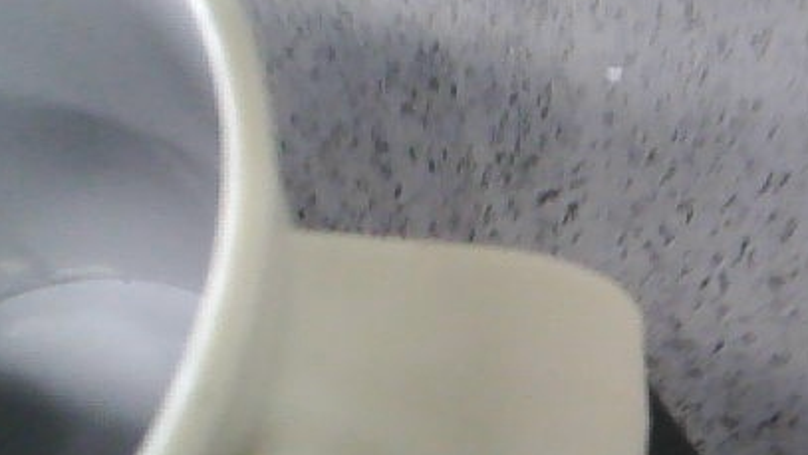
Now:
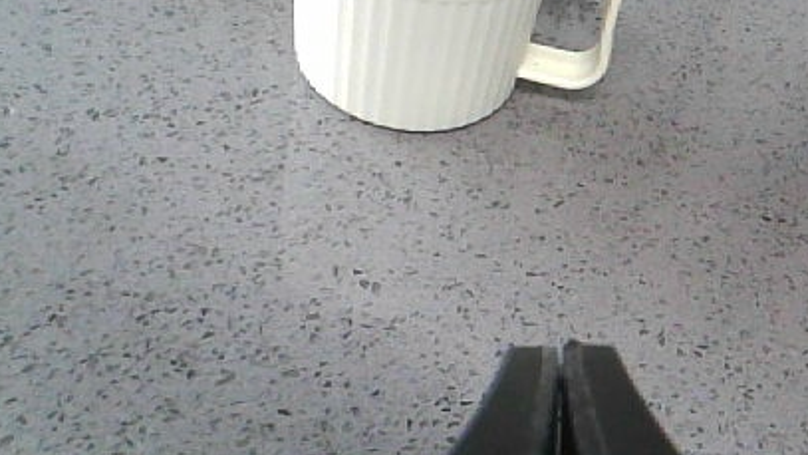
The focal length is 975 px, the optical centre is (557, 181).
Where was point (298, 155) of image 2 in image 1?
out of view
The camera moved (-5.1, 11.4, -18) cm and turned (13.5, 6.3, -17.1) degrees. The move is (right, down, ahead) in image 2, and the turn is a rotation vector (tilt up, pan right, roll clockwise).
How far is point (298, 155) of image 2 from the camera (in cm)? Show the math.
Match in image 1: out of view, so can't triangulate
Depth ≈ 29.7 cm
